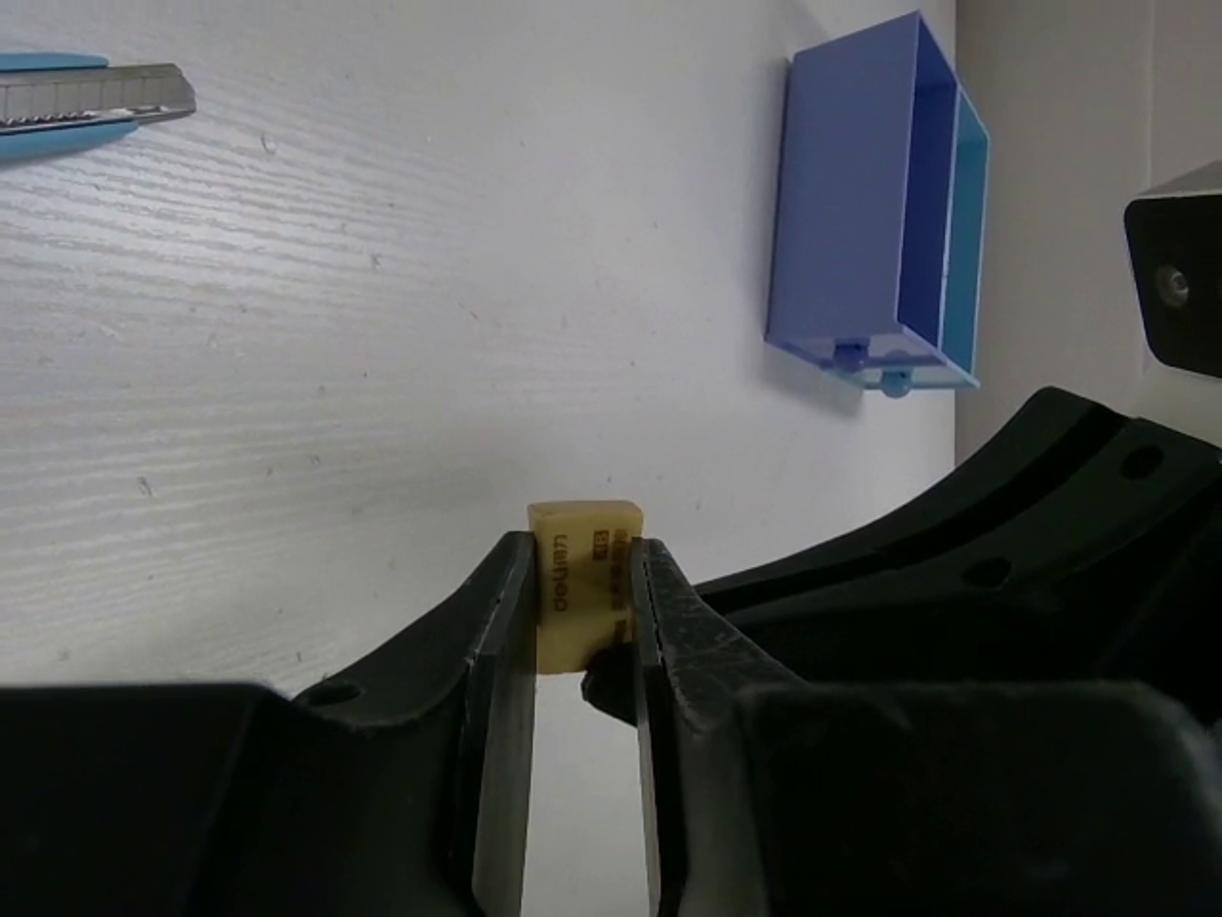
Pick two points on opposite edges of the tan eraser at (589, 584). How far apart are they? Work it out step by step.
True size ~ 3.1 cm
Edge pixels: (585, 502), (594, 653)
Size in the image = sqrt((594 - 585)**2 + (653 - 502)**2) = 151 px
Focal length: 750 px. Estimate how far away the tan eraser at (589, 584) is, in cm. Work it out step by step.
Distance from the camera = focal length * true size / size in the image = 750 * 3.1 / 151 = 15.4 cm
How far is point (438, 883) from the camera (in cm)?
7.0
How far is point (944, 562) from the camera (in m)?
0.143
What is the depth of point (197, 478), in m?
0.185
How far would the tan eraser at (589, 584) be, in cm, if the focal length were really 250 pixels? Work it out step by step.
Distance from the camera = focal length * true size / size in the image = 250 * 3.1 / 151 = 5.1 cm
